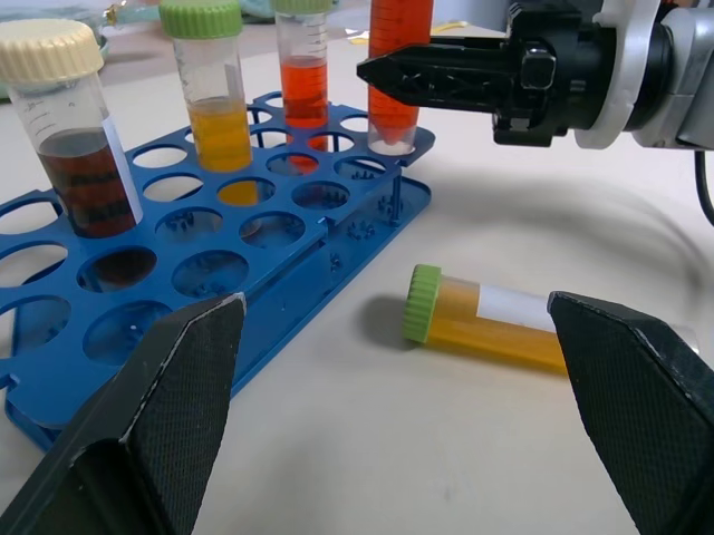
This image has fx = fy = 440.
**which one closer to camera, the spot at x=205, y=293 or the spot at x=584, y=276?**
The spot at x=205, y=293.

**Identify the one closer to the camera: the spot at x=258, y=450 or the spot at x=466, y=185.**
The spot at x=258, y=450.

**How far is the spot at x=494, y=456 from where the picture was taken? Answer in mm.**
161 mm.

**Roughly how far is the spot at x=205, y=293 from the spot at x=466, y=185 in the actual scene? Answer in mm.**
206 mm.

